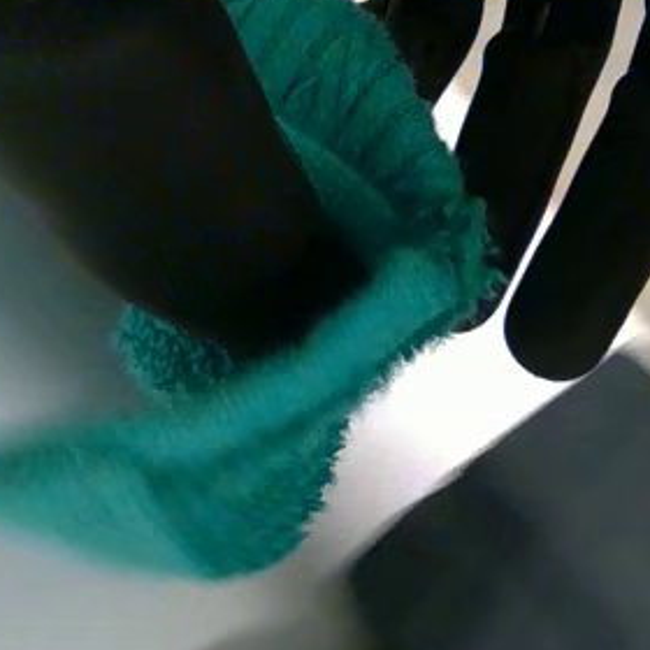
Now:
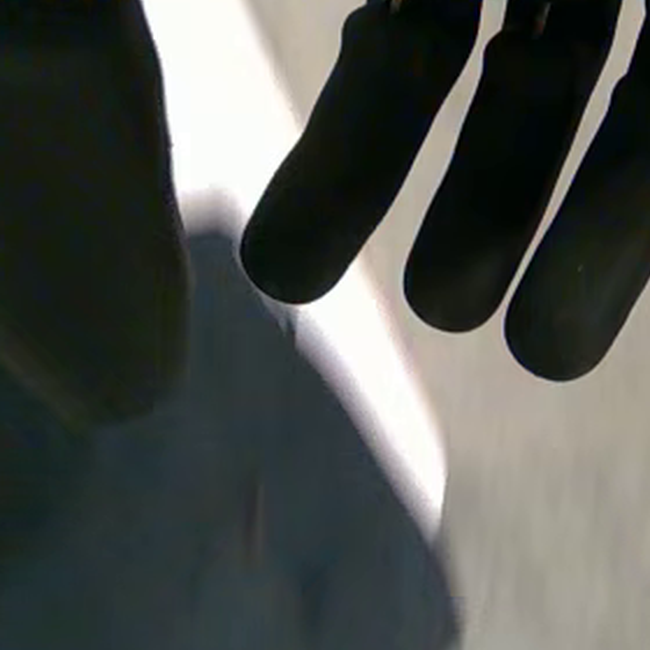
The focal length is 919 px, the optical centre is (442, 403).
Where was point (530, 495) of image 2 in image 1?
out of view
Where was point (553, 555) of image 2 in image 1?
out of view
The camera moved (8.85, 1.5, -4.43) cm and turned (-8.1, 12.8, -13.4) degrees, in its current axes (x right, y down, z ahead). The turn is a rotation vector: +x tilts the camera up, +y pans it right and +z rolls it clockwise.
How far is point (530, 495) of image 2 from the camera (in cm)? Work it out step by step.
Match in image 1: out of view, so can't triangulate
Depth by eye ≈ 65.7 cm
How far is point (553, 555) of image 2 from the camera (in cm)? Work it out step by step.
Match in image 1: out of view, so can't triangulate
Depth by eye ≈ 66.8 cm
